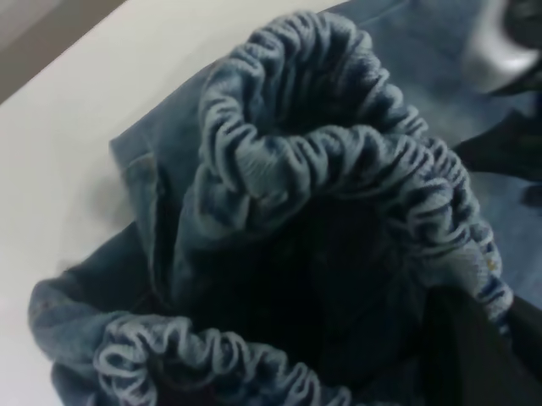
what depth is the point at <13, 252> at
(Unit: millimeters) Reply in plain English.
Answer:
Along the camera's viewing axis, the point at <13, 252> is 308 millimetres out.
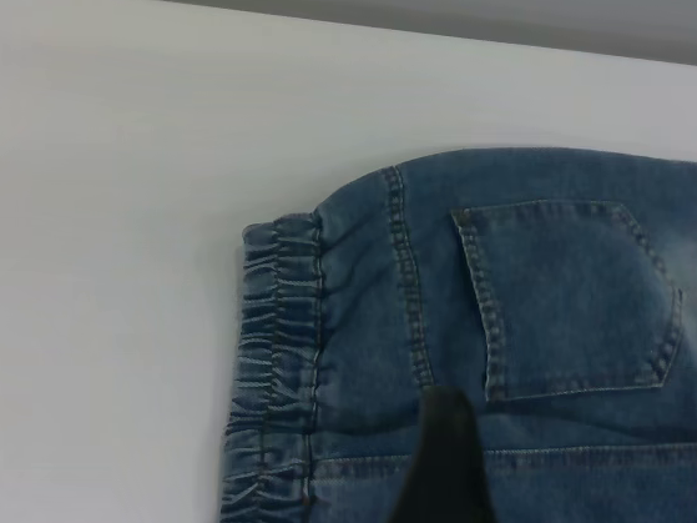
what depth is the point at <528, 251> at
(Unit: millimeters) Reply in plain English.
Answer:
Along the camera's viewing axis, the point at <528, 251> is 446 millimetres out.
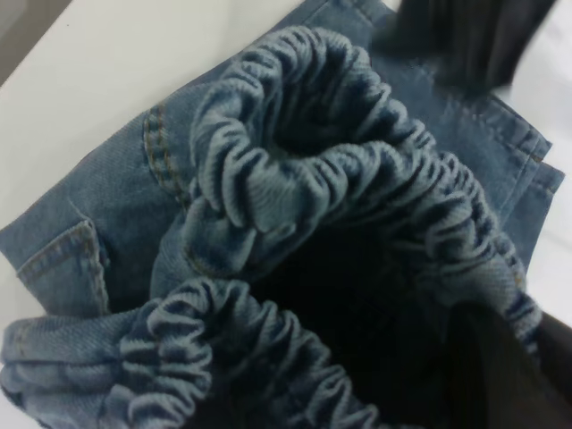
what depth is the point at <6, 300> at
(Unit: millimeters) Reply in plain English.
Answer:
Along the camera's viewing axis, the point at <6, 300> is 324 millimetres out.
